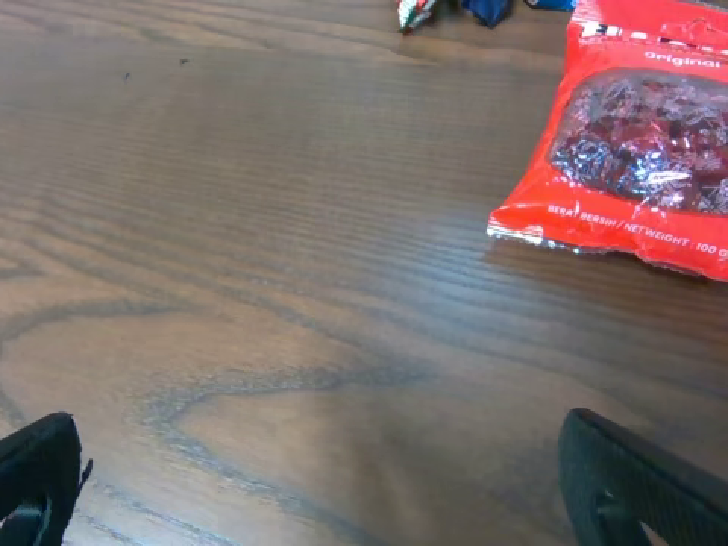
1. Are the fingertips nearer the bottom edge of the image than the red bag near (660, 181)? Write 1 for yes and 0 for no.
1
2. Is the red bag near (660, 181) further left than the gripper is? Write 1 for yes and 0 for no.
0
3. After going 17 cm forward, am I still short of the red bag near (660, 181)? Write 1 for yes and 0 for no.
0
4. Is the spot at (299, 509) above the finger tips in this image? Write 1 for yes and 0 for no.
0
